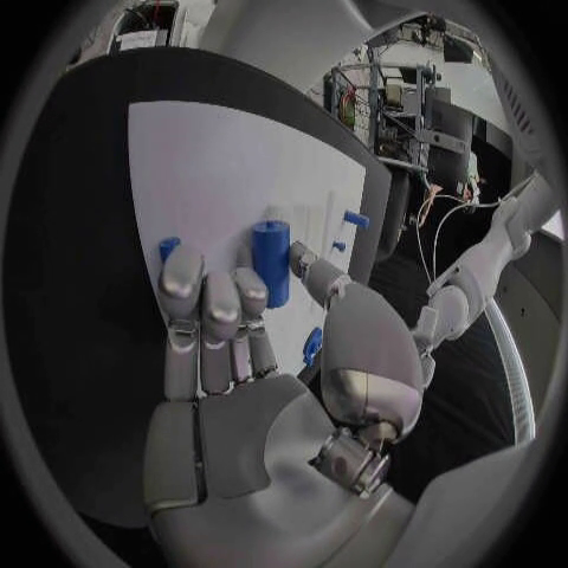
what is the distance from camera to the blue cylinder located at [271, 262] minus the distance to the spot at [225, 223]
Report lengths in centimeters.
Approx. 2.0 centimetres
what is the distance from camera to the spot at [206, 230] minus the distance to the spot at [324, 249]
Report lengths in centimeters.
Approx. -12.8 centimetres
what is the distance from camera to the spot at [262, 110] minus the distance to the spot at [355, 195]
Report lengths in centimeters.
Approx. -17.4 centimetres
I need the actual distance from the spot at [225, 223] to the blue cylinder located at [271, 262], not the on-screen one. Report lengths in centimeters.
Approx. 4.7 centimetres
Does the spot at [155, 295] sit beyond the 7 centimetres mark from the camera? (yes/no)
Yes
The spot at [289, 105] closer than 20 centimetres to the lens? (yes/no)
Yes
